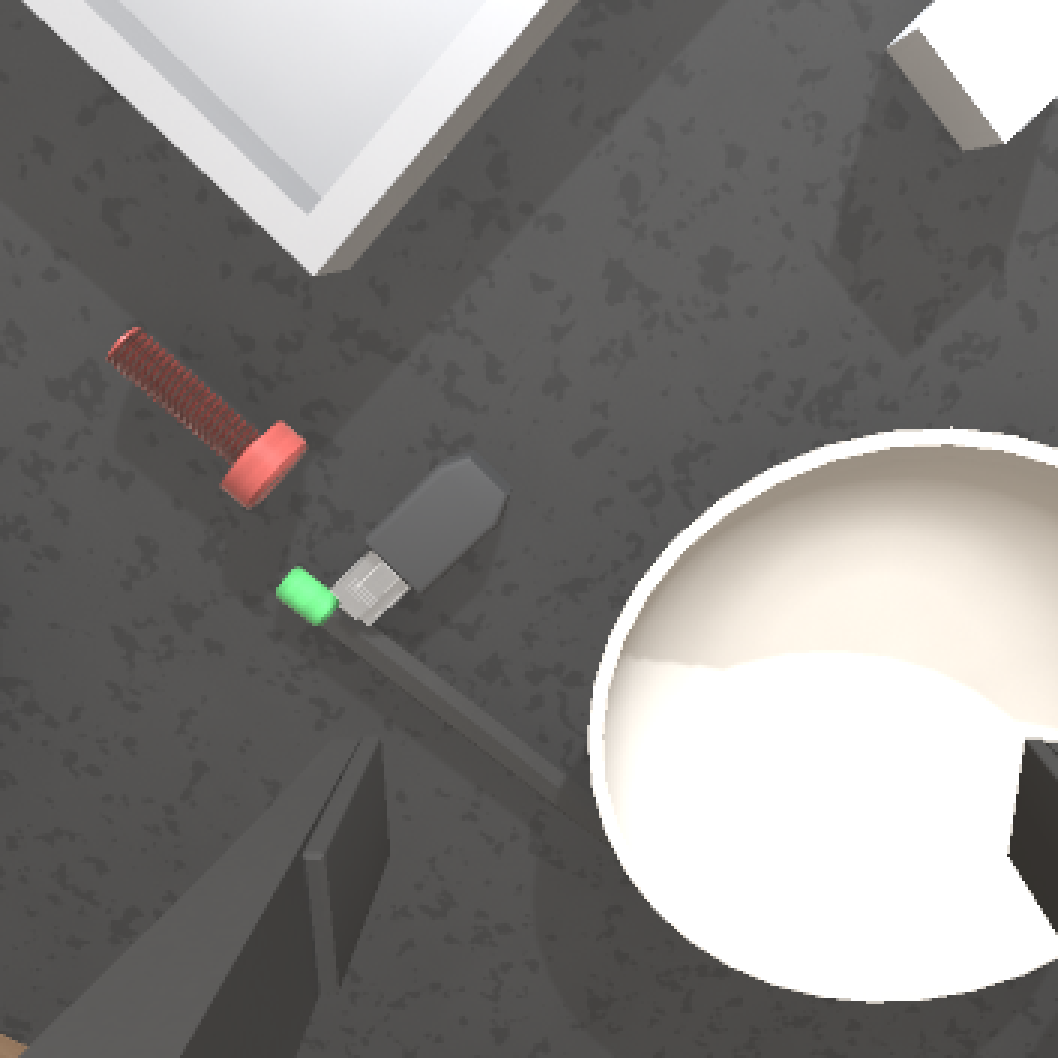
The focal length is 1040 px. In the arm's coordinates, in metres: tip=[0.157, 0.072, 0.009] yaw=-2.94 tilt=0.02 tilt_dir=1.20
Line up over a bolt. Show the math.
Bolt: at (211, 418)
Going straight down, the gripper lands at: (674, 563)
Error right in the picture ≈ -0.096 m
Error up in the picture ≈ 0.025 m
Picture right, in the arm's axes = (cos(yaw), sin(yaw)) = (cos(-2.94), sin(-2.94)) = (-0.980, -0.200)
Picture up, in the arm's axes = (-sin(yaw), cos(yaw)) = (0.200, -0.980)
Move = error right * picture right + error up * picture up = -0.096 * (-0.980, -0.200) + 0.025 * (0.200, -0.980) = (0.099, -0.005) m
Goal = tip + move = (0.157, 0.072) + (0.099, -0.005) = (0.256, 0.067) m
Length of the move = sqrt(0.099^2 + (-0.005)^2) = 0.099 m
Lined up before the move (within 0.02 m)? 0.099 >= 0.02, so no
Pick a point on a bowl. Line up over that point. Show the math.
Bowl: at (897, 702)
Going straight down, the gripper lands at: (674, 563)
Error right in the picture ≈ 0.055 m
Error up in the picture ≈ -0.043 m
Picture right, in the arm's axes = (cos(yaw), sin(yaw)) = (cos(-2.94), sin(-2.94)) = (-0.980, -0.200)
Picture up, in the arm's axes = (-sin(yaw), cos(yaw)) = (0.200, -0.980)
Move = error right * picture right + error up * picture up = 0.055 * (-0.980, -0.200) + (-0.043) * (0.200, -0.980) = (-0.062, 0.031) m
Goal = tip + move = (0.157, 0.072) + (-0.062, 0.031) = (0.095, 0.103) m
Length of the move = sqrt((-0.062)^2 + 0.031^2) = 0.069 m
Lined up before the move (within 0.02 m)? 0.069 >= 0.02, so no
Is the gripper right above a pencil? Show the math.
Pencil: at (442, 699)
Going straight down, the gripper lands at: (674, 563)
Error right in the picture ≈ -0.052 m
Error up in the picture ≈ -0.041 m
Picture right, in the arm's axes = (cos(yaw), sin(yaw)) = (cos(-2.94), sin(-2.94)) = (-0.980, -0.200)
Picture up, in the arm's axes = (-sin(yaw), cos(yaw)) = (0.200, -0.980)
Move = error right * picture right + error up * picture up = -0.052 * (-0.980, -0.200) + (-0.041) * (0.200, -0.980) = (0.043, 0.051) m
Goal = tip + move = (0.157, 0.072) + (0.043, 0.051) = (0.200, 0.123) m
Length of the move = sqrt(0.043^2 + 0.051^2) = 0.067 m
Lined up (within 0.02 m)? 0.067 >= 0.02, so no
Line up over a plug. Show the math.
Plug: at (424, 534)
Going straight down, the gripper lands at: (674, 563)
Error right in the picture ≈ -0.054 m
Error up in the picture ≈ 0.000 m
Picture right, in the arm's axes = (cos(yaw), sin(yaw)) = (cos(-2.94), sin(-2.94)) = (-0.980, -0.200)
Picture up, in the arm's axes = (-sin(yaw), cos(yaw)) = (0.200, -0.980)
Move = error right * picture right + error up * picture up = -0.054 * (-0.980, -0.200) + 0.000 * (0.200, -0.980) = (0.053, 0.011) m
Goal = tip + move = (0.157, 0.072) + (0.053, 0.011) = (0.210, 0.083) m
Length of the move = sqrt(0.053^2 + 0.011^2) = 0.054 m
Lined up before the move (within 0.02 m)? 0.054 >= 0.02, so no
